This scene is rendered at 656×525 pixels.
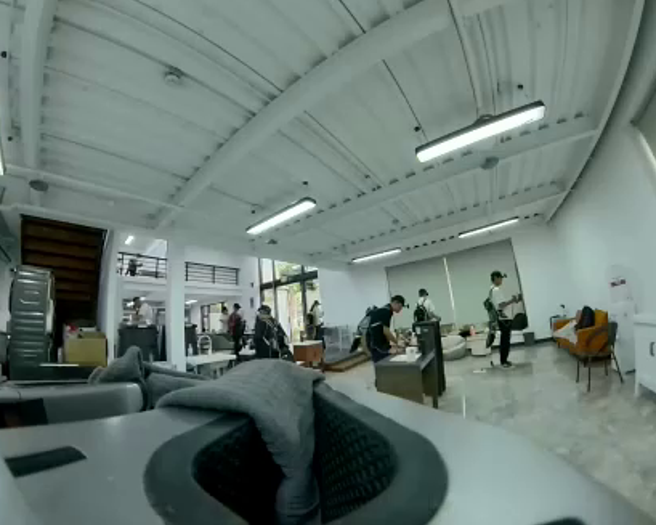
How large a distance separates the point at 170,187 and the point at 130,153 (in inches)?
28.71

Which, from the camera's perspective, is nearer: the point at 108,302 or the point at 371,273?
the point at 108,302

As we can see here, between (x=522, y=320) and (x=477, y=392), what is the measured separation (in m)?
3.154

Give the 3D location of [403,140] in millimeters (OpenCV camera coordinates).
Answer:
(802, -1264, 2368)

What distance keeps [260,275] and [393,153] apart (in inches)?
130.23

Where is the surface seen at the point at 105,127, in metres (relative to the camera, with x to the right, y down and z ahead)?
(-1.937, -1.214, 1.476)

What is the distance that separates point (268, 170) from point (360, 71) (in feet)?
5.266

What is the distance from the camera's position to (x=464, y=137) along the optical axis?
6.031 feet

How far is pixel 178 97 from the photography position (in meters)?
1.461

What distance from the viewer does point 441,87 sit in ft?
5.567

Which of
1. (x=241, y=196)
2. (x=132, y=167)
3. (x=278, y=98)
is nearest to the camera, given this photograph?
(x=278, y=98)

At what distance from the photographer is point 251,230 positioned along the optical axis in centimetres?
334.8

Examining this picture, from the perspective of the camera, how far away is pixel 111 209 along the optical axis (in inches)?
105.25

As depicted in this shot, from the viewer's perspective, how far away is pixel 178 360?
10.267 feet

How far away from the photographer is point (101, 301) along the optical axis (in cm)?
292.3

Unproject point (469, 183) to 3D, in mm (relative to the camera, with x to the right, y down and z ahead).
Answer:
(2107, -1154, 3322)

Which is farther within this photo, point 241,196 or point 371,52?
point 241,196

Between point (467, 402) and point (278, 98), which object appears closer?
point (278, 98)

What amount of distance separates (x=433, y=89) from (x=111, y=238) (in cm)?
457.6

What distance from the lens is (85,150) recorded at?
1.613 meters

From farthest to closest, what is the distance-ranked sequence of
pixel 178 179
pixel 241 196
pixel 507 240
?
pixel 507 240 > pixel 241 196 > pixel 178 179

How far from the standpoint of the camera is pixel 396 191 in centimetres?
313.2

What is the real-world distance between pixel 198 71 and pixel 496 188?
4230 mm
